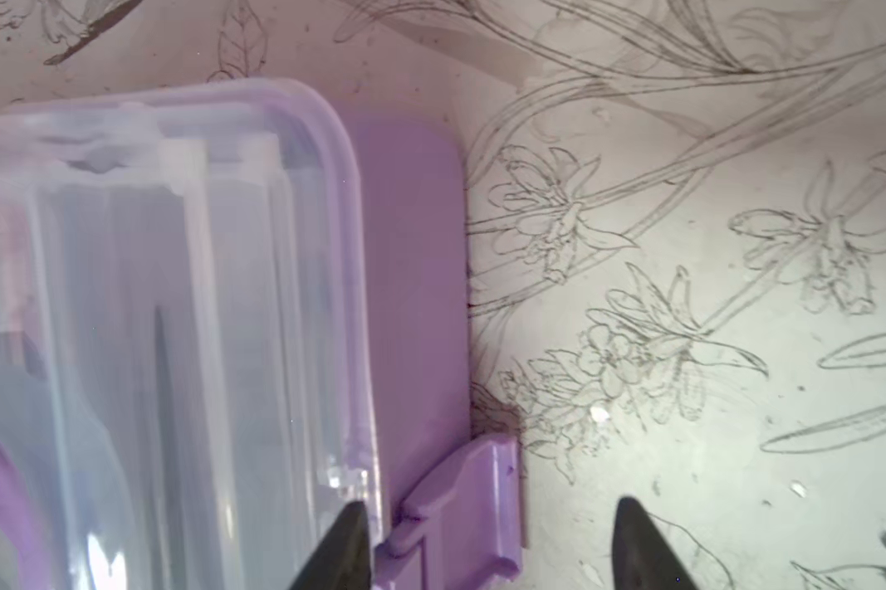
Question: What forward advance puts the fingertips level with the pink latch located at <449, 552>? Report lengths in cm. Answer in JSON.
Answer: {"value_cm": 4.8}

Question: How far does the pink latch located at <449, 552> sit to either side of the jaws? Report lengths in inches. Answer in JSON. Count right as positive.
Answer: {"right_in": -0.5}

